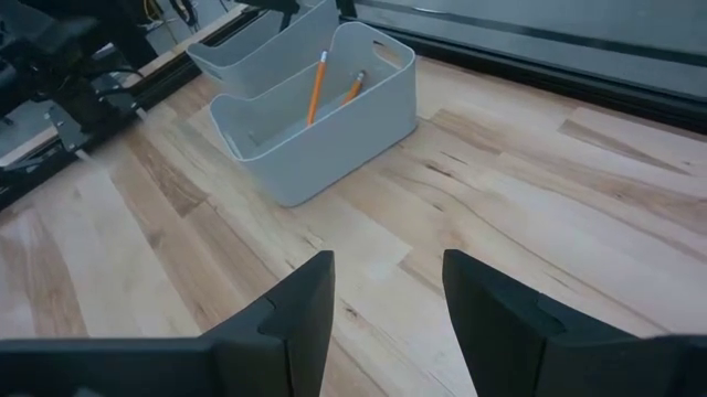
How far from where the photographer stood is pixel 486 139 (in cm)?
35.5

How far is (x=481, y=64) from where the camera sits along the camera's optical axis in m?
0.416

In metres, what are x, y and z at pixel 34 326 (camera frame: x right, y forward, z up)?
(-0.329, 0.366, -0.130)

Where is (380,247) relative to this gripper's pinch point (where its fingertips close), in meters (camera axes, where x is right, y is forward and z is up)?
(0.011, 0.204, -0.023)

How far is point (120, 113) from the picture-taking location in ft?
1.854

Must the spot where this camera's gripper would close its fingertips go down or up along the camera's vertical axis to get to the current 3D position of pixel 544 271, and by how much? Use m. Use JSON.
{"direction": "down", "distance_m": 0.034}

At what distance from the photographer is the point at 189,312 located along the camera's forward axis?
0.326 metres

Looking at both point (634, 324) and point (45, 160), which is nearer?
point (634, 324)

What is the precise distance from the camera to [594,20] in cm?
45.8

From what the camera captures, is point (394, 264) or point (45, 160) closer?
point (394, 264)

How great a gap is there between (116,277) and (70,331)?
6.1cm

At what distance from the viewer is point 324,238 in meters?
0.335

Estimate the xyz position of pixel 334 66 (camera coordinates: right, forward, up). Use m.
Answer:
(-0.026, 0.434, 0.162)

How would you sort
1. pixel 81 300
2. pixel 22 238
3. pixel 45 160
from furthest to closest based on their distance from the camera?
pixel 45 160, pixel 22 238, pixel 81 300

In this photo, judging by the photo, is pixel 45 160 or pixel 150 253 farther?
pixel 45 160

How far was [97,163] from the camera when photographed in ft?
1.751

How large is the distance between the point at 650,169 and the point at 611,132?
48mm

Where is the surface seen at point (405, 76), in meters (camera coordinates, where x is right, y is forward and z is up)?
(0.046, 0.329, 0.114)

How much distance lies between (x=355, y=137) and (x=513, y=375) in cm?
29.3

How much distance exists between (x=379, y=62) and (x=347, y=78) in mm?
56

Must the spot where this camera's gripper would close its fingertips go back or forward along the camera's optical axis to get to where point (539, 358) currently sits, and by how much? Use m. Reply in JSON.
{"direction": "back", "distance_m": 0.049}

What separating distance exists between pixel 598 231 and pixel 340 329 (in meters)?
0.209

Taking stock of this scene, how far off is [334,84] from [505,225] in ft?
0.890

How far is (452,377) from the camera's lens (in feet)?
0.776

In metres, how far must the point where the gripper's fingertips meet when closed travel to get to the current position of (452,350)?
0.172

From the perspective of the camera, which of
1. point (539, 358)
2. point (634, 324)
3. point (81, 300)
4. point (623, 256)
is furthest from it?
point (81, 300)

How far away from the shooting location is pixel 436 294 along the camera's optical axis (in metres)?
0.273
